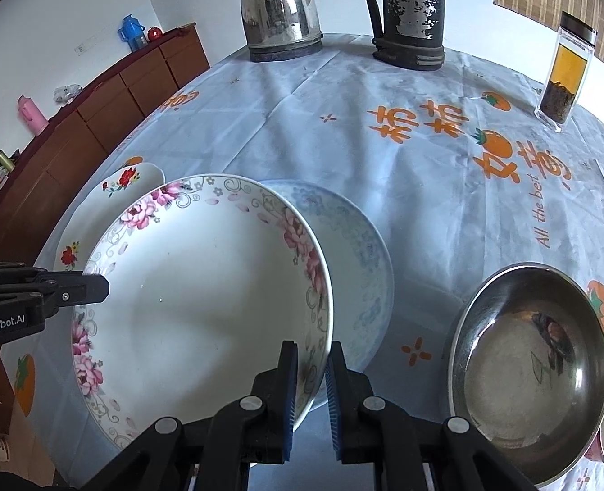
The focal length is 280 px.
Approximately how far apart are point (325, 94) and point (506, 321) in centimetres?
35.5

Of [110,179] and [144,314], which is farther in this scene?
[110,179]

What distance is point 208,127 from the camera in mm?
353

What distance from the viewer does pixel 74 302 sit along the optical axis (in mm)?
126

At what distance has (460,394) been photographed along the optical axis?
11.0cm

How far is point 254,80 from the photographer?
1.391ft

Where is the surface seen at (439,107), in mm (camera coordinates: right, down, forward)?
(183, -193, 310)

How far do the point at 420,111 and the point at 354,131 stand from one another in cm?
10.5

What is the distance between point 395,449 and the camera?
0.051 m

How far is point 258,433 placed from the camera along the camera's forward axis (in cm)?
6.3

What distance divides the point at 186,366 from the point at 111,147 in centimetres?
204.9

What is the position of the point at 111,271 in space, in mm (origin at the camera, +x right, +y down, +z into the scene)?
(-133, 14, 159)

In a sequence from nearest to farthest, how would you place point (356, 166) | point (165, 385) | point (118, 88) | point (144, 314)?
point (165, 385) < point (144, 314) < point (356, 166) < point (118, 88)

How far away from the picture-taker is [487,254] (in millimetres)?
192

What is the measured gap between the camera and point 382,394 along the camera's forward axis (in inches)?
5.95

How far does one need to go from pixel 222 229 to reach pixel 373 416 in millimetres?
138

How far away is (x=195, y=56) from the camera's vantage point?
1853 millimetres

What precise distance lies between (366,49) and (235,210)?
0.517 m

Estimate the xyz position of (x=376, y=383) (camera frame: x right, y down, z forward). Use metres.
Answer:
(0.048, 0.087, 0.156)

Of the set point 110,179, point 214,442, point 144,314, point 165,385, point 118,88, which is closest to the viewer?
point 214,442

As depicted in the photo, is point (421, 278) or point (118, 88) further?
point (118, 88)

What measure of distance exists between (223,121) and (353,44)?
14.80 inches
